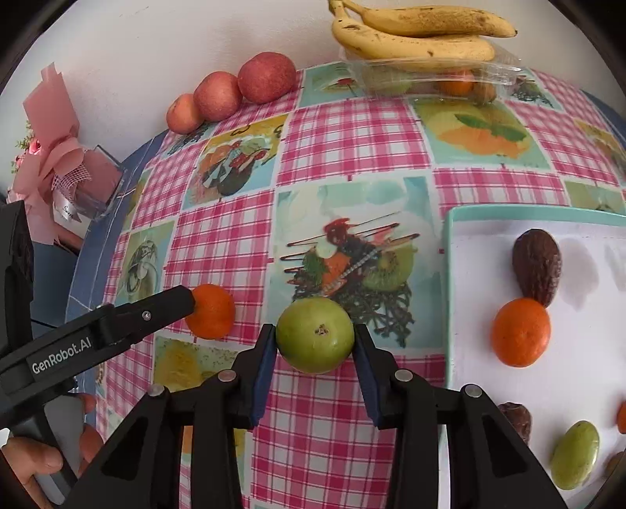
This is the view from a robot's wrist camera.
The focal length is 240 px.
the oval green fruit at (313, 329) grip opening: 1.4 inches
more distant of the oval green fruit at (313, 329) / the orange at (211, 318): the orange
